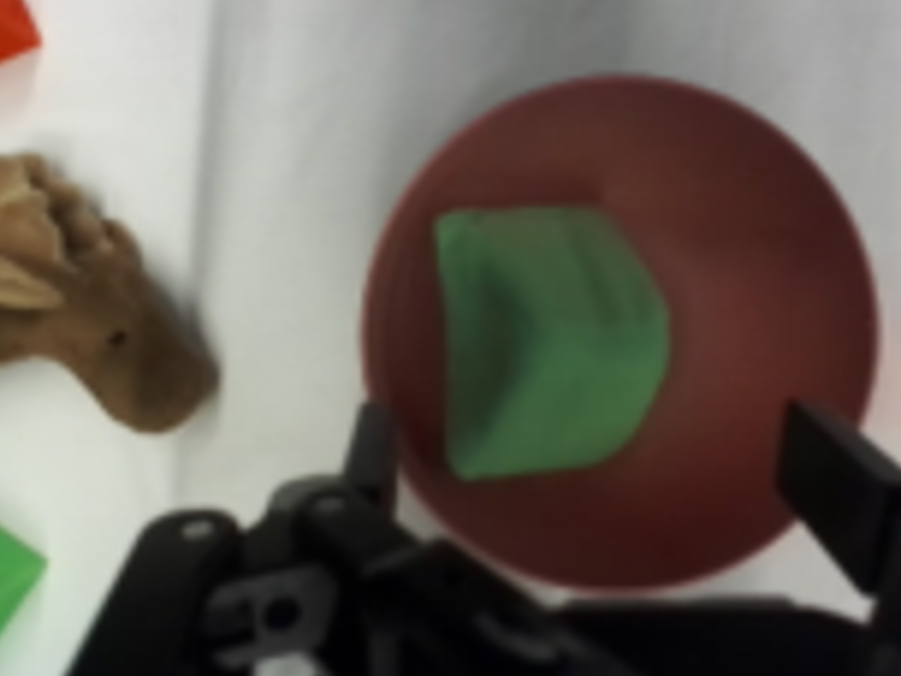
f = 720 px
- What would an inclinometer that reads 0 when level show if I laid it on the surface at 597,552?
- 59°
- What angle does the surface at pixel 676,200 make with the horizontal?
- 55°
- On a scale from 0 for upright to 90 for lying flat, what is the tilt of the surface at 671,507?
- 35°
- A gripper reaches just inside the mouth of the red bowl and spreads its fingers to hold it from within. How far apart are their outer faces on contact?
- 6.7 inches
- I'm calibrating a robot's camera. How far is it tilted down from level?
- 87°
